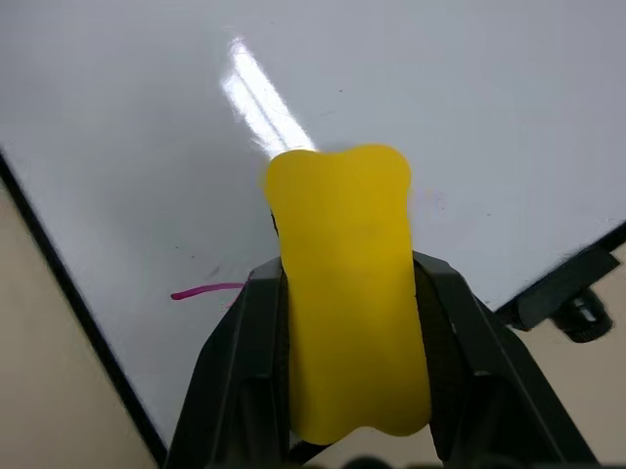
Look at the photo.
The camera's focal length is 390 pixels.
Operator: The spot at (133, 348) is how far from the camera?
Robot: Roughly 106 millimeters.
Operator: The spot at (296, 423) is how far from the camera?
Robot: Roughly 77 millimeters.
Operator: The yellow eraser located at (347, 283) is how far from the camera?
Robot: Roughly 83 millimeters.
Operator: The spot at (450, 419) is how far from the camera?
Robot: Roughly 68 millimeters.
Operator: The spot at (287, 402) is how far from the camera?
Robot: Roughly 70 millimeters.
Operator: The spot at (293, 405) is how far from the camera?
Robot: Roughly 78 millimeters.
